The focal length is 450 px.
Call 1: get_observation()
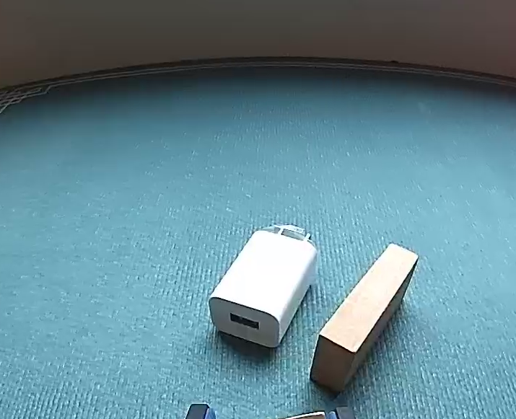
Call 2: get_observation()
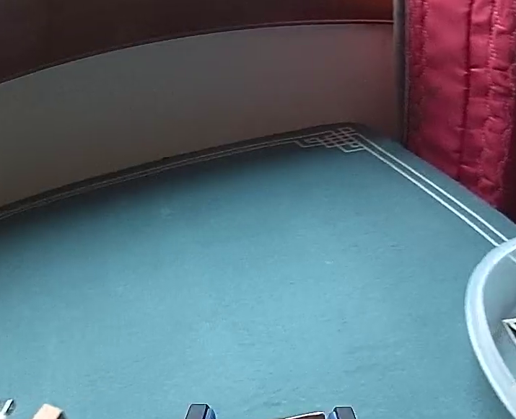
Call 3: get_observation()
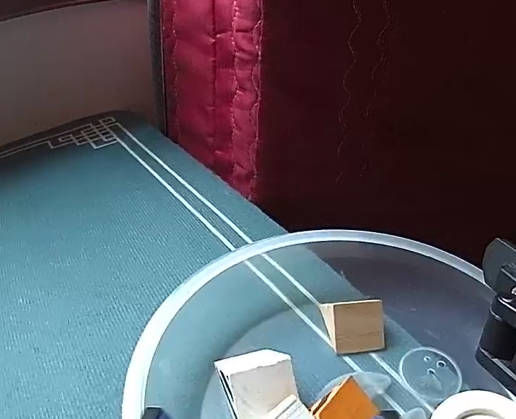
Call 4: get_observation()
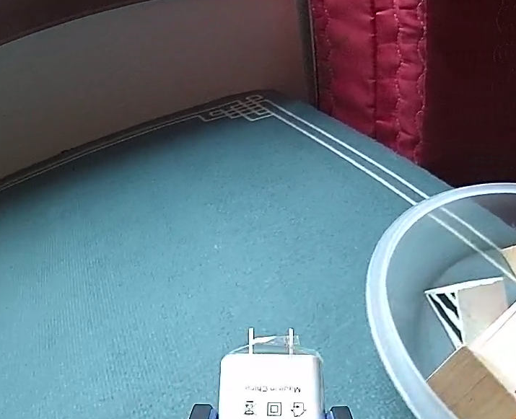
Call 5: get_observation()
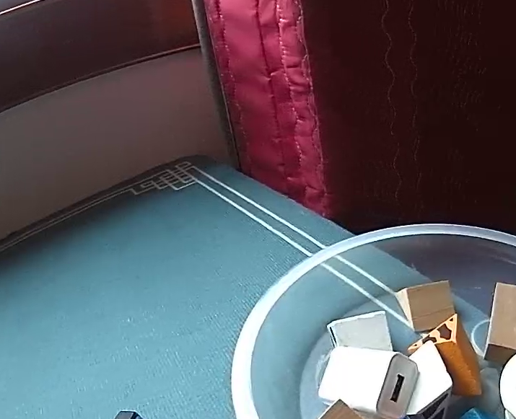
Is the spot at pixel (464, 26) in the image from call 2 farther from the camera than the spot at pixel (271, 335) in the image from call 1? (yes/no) yes
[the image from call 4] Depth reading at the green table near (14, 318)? 26 cm
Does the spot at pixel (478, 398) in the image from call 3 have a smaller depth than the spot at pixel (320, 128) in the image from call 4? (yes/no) yes
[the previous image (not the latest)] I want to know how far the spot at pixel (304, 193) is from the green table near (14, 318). 23 cm
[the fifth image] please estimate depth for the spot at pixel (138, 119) 54 cm
